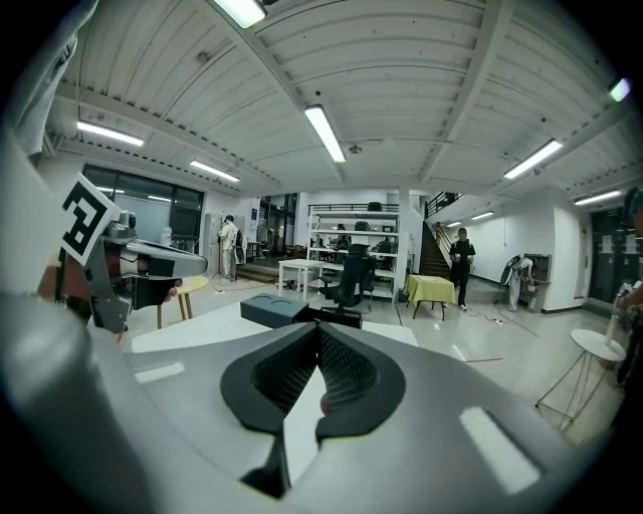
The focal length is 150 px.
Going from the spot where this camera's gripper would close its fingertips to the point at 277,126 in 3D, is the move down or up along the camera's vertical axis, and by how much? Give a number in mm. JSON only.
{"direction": "up", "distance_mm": 2037}

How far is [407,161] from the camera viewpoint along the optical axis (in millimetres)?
2582

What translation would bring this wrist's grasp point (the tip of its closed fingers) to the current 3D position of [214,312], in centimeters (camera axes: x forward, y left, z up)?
(44.6, 45.0, -21.4)

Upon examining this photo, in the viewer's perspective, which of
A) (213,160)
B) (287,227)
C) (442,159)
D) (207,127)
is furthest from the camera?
(287,227)

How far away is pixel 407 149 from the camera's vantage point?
221.9 cm

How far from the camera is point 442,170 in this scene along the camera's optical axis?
254.4 centimetres

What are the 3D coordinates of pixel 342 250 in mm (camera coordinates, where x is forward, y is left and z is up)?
(3231, -474, 18)

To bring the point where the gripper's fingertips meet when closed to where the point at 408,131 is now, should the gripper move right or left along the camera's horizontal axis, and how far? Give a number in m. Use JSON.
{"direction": "right", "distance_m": 1.366}

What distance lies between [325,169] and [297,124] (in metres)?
1.530

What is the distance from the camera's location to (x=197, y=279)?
1.166 metres

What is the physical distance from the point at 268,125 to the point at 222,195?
143.27 inches

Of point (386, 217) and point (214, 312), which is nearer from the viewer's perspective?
point (214, 312)

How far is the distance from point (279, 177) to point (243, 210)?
7.775 feet

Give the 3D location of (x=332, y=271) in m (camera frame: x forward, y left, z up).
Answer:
(4.229, -0.338, -0.573)

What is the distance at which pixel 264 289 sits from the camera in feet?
11.106

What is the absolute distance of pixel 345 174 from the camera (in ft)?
11.787

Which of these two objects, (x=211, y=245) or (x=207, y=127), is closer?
(x=207, y=127)

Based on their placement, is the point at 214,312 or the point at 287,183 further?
the point at 287,183

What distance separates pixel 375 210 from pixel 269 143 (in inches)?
99.29

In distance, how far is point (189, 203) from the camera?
3.727 meters

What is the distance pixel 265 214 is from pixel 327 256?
2.864 m

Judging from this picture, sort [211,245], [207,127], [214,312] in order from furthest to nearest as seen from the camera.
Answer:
1. [211,245]
2. [207,127]
3. [214,312]

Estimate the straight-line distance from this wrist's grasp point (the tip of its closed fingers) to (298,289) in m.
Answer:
3.459

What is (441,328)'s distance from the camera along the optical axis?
1.849 m

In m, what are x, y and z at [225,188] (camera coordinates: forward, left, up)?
(4.481, 3.230, 2.160)

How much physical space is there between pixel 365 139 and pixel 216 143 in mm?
2737

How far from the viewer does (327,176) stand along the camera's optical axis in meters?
3.767
